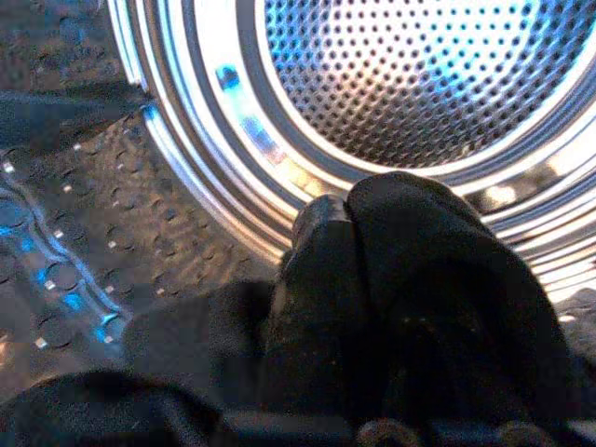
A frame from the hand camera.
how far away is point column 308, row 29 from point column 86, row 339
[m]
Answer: Roughly 0.377 m.
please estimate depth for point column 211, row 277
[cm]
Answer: Roughly 40.2 cm.
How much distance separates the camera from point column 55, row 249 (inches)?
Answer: Roughly 12.6 in.
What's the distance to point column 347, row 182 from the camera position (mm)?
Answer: Roughly 445 mm.
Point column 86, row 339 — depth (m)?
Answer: Roughly 0.295 m.
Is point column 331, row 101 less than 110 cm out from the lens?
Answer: Yep.
